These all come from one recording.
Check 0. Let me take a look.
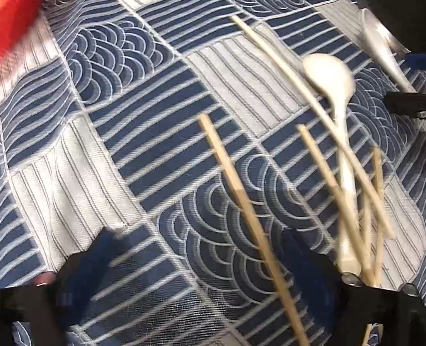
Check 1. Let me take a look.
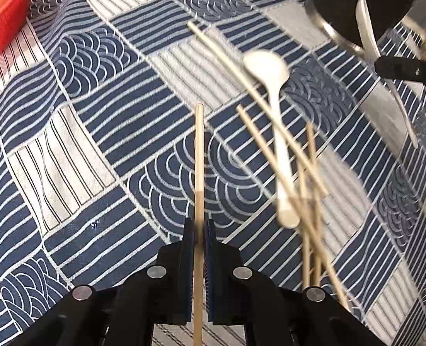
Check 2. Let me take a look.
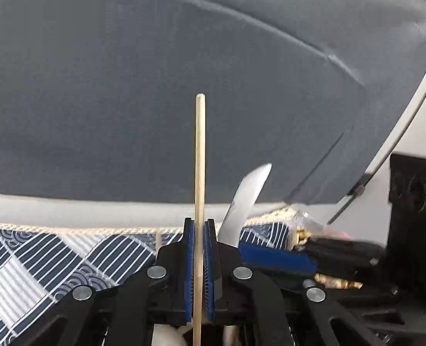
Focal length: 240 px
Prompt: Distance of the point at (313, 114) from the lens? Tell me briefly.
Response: Its depth is about 35.1cm.

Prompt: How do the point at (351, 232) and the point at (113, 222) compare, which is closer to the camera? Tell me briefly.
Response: Should be the point at (113, 222).

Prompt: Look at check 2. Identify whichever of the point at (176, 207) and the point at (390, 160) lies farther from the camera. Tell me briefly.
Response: Probably the point at (176, 207).

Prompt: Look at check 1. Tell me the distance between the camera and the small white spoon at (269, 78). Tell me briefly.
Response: I'd say 18.1cm.

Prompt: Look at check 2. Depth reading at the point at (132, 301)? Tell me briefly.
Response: Looks like 6.3cm.

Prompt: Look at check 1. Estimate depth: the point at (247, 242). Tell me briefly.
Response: I'd say 15.7cm.

